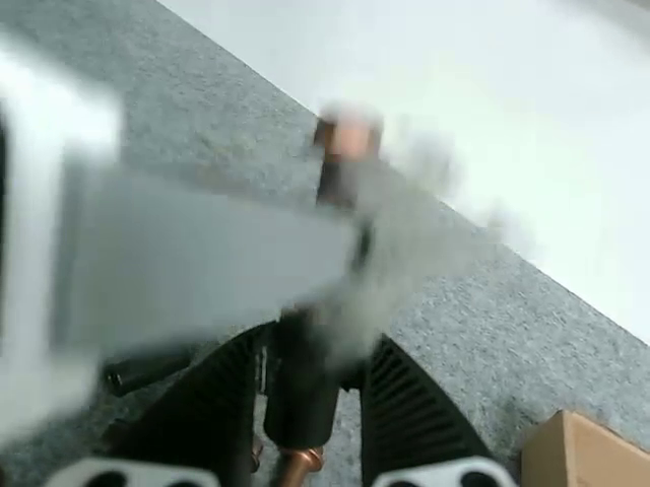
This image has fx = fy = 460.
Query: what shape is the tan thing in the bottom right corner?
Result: it's boxy, with straight edges and a square corner.
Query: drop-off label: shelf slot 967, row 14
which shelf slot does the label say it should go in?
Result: slot 967
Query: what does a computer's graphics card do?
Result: it handles drawing the images that show up on the screen.
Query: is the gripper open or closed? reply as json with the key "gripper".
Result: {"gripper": "closed"}
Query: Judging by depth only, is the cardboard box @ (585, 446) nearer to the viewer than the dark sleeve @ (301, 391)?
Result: no
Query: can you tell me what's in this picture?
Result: a gripper with black ridged fingers has a dark cylinder between them over a grey speckled surface, with a blurry pale grey and white object in front and a tan box at the lower right.
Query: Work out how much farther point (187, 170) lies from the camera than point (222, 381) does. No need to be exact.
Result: 9 inches
